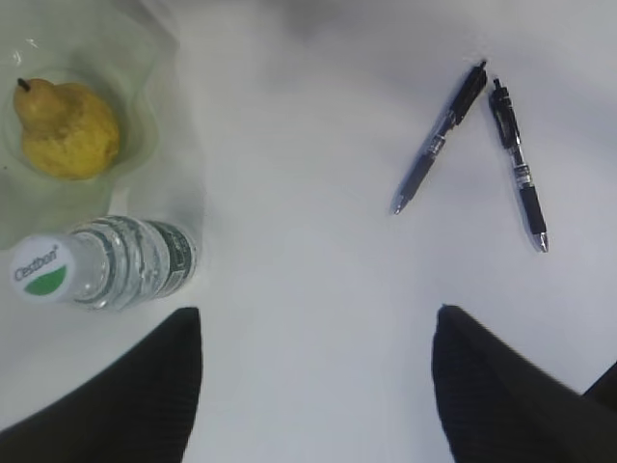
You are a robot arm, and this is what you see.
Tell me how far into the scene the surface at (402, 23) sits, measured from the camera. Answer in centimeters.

40.4

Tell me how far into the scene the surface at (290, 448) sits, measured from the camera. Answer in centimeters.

38.3

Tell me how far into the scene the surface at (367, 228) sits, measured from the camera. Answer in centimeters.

39.3

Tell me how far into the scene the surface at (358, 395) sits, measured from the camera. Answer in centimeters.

38.4

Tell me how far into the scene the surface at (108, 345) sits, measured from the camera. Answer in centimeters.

39.4

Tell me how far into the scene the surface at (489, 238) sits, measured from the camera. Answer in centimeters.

38.9

